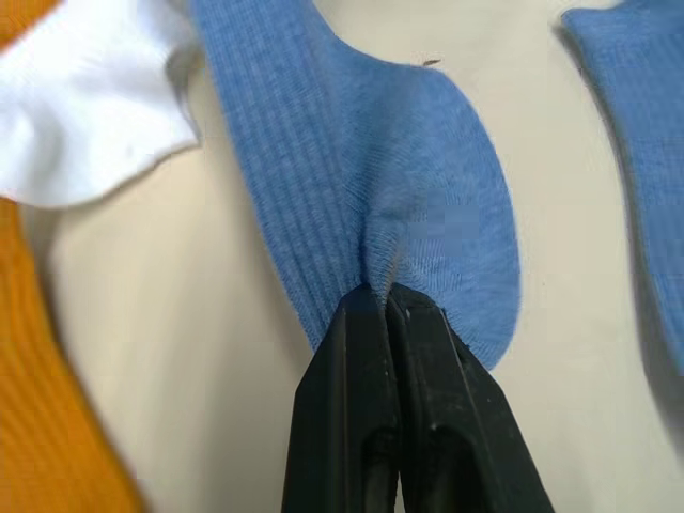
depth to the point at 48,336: 5.1 in.
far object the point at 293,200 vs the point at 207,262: The point at 207,262.
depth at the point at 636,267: 5.0 in.
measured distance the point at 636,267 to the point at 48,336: 7.1 in.
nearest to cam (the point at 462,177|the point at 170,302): The point at 462,177.
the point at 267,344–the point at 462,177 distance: 2.9 in.
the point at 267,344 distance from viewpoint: 4.9 in.
